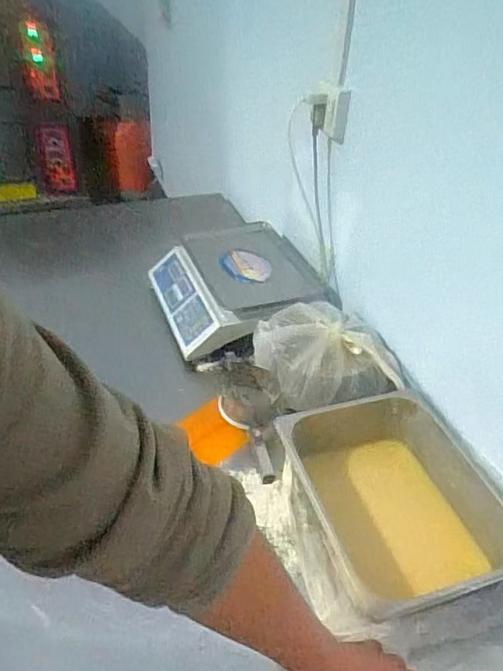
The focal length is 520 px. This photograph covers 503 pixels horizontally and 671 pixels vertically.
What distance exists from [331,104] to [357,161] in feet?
0.43

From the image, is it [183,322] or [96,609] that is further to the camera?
[183,322]

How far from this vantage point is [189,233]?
1.36m

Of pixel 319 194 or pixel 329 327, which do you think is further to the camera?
pixel 319 194

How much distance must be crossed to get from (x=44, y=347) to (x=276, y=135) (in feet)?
3.28

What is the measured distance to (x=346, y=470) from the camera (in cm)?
90.2

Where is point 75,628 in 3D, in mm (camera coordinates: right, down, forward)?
(-245, 409, 731)

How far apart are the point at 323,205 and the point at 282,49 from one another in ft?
1.30

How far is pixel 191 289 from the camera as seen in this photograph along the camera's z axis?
4.015 ft

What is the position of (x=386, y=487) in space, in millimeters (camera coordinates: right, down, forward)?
(233, 261, 902)

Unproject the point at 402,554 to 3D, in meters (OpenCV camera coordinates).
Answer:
(0.240, 0.348, 0.834)

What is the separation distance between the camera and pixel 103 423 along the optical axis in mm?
316

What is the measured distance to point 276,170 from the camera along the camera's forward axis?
1268mm

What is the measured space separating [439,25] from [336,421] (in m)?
0.62

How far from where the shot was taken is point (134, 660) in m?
0.72

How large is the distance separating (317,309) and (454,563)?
50.3 centimetres

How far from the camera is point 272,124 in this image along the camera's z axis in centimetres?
115.8

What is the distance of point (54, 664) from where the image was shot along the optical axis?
2.356ft

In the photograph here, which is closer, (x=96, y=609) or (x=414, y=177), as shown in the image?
(x=96, y=609)

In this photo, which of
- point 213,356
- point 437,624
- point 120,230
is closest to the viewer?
point 437,624

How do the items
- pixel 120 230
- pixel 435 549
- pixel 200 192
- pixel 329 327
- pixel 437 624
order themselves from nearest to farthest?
pixel 437 624 < pixel 435 549 < pixel 329 327 < pixel 120 230 < pixel 200 192

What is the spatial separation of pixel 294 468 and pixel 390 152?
2.080 feet

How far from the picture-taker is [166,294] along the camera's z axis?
49.77 inches
